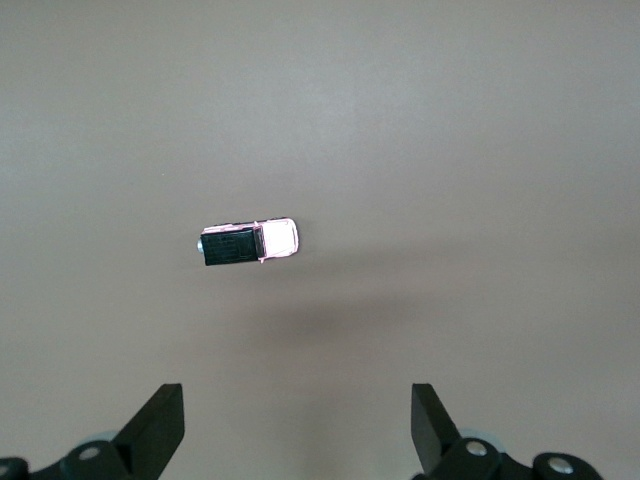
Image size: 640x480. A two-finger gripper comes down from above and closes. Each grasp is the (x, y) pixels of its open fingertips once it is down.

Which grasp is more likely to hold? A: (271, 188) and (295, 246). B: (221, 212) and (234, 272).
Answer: B

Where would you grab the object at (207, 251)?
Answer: [[245, 216], [252, 264]]

